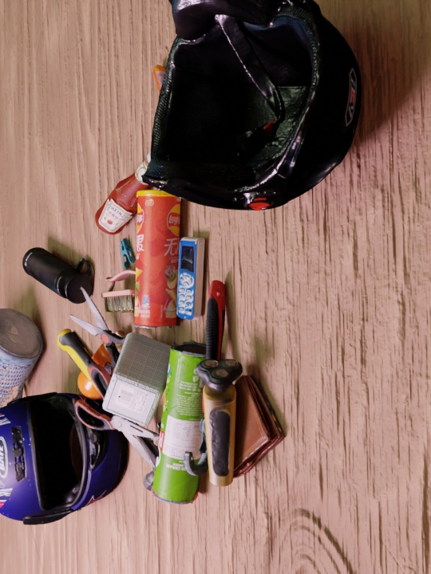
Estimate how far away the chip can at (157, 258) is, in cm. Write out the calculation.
Opposite edges: (157, 189), (156, 327)
Physical size parallel to the image plane: about 21.8 cm
Apparent size = sqrt((157 - 156)^2 + (327 - 189)^2) = 138 px
Focal length: about 730 px
Distance from the camera = focal length * physical size / apparent size = 730 * 21.8 / 138 = 115.3 cm
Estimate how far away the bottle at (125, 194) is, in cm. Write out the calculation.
Opposite edges: (150, 154), (97, 227)
Physical size parallel to the image plane: about 15.2 cm
Apparent size = sqrt((150 - 97)^2 + (227 - 154)^2) = 90 px
Distance from the camera = focal length * physical size / apparent size = 730 * 15.2 / 90 = 123.3 cm
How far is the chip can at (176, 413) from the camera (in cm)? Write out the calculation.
Opposite edges: (194, 342), (170, 502)
Physical size parallel to the image plane: about 24.0 cm
Apparent size = sqrt((194 - 170)^2 + (502 - 342)^2) = 162 px
Distance from the camera = focal length * physical size / apparent size = 730 * 24.0 / 162 = 108.1 cm
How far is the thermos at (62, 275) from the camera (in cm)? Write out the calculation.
Opposite edges: (22, 267), (93, 284)
Physical size parallel to the image plane: about 15.4 cm
Apparent size = sqrt((93 - 22)^2 + (284 - 267)^2) = 73 px
Distance from the camera = focal length * physical size / apparent size = 730 * 15.4 / 73 = 154.0 cm
